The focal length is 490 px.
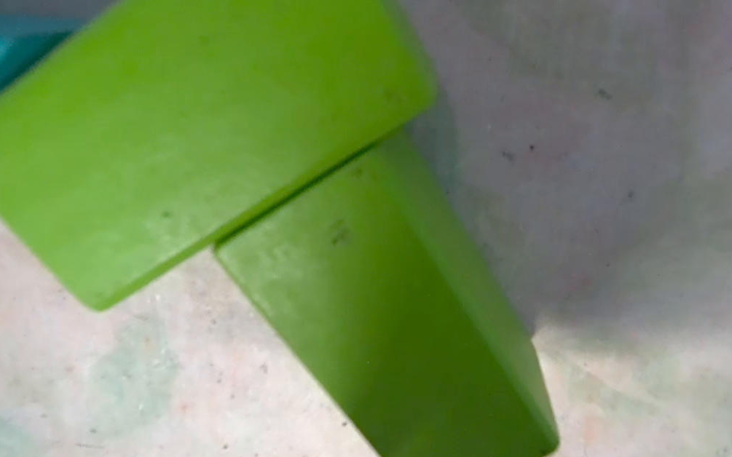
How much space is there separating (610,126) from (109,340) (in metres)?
0.117

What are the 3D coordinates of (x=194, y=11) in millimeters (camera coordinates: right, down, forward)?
(-20, -25, 62)

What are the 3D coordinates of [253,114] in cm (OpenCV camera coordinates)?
(-1.4, -1.4, 6.6)

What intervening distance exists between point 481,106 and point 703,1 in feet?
0.143

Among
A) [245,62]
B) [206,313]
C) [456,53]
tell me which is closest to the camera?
[245,62]

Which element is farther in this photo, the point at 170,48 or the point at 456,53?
the point at 456,53

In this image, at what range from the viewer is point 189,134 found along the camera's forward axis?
0.223ft

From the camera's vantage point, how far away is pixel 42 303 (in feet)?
0.393

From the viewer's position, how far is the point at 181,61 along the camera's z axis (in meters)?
0.065

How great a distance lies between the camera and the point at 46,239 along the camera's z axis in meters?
0.076

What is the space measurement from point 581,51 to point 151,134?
72mm

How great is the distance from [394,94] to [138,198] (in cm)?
3.8

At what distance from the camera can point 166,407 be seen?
5.08 inches

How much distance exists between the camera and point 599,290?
10.4 centimetres

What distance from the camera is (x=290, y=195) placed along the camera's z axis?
72 millimetres

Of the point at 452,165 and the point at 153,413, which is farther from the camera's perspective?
the point at 153,413

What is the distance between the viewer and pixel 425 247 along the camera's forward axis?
72 millimetres

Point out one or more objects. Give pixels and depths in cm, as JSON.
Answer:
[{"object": "slanted green brick", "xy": [191, 89], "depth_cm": 6.6}]
